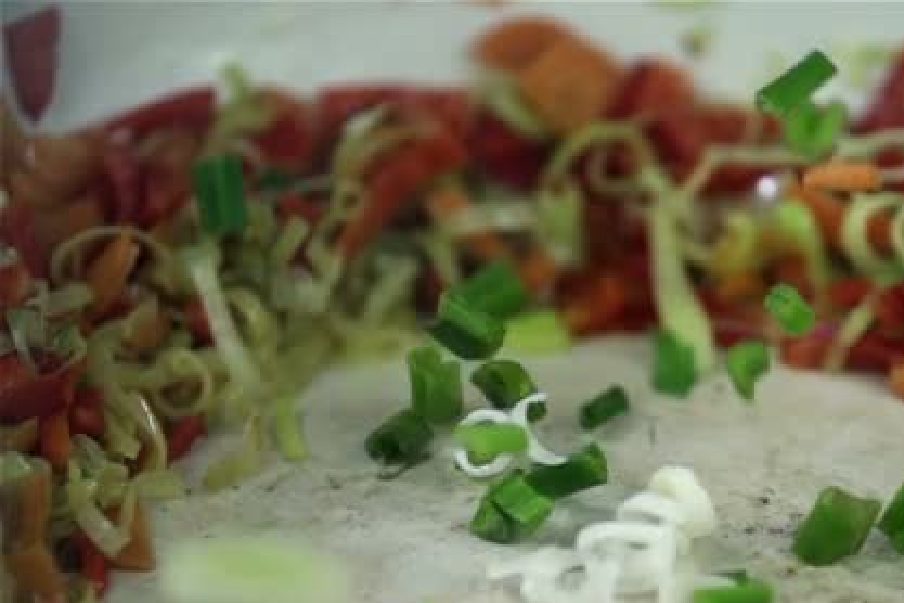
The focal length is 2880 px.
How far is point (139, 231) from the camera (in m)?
0.58
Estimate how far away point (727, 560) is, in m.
0.52
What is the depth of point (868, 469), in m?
0.56
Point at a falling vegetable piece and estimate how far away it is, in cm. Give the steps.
Pixel: (835, 528)
Edges: (798, 556), (872, 499)
Apparent span = √((872 - 798)² + (556 - 499)²) = 93 px
Physical span ≈ 1.7 cm
Depth = focal length × physical span / apparent span = 2880 × 1.7 / 93 = 52.6 cm
